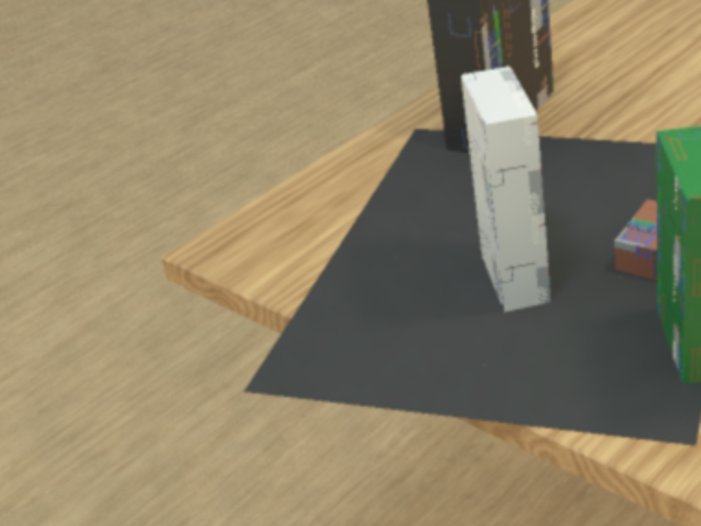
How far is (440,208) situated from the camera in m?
1.121

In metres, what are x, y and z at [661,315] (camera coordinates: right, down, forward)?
(0.257, 0.043, 0.917)

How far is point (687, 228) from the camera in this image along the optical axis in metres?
0.773

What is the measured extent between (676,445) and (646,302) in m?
0.175

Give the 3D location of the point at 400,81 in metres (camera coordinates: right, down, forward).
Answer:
(0.128, -0.463, 2.928)

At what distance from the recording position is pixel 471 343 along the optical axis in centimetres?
94.2

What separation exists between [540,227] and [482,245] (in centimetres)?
10.5

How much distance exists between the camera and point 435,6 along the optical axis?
111.9cm

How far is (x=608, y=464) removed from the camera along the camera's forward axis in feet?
2.635

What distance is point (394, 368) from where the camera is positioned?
932mm

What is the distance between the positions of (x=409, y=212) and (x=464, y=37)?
0.593 ft

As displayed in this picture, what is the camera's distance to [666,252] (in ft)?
2.811

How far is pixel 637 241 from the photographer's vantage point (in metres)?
0.965

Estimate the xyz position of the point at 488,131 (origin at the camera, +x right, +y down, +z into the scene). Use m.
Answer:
(0.105, -0.101, 0.870)

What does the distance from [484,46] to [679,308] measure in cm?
39.5

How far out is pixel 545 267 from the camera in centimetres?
94.7
